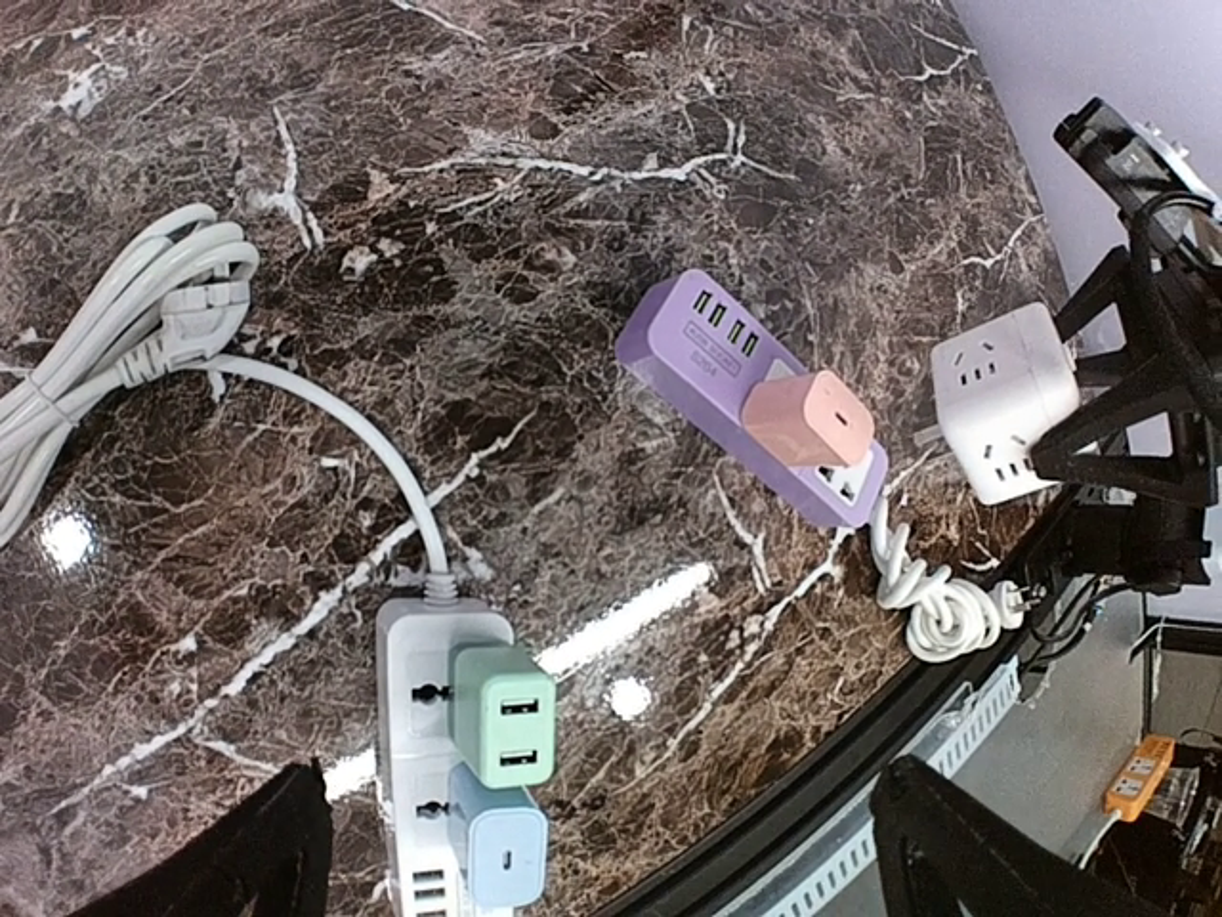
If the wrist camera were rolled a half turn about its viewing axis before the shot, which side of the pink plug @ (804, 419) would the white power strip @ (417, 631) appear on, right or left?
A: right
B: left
A
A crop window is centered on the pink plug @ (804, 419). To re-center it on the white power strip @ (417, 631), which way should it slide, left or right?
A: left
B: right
A
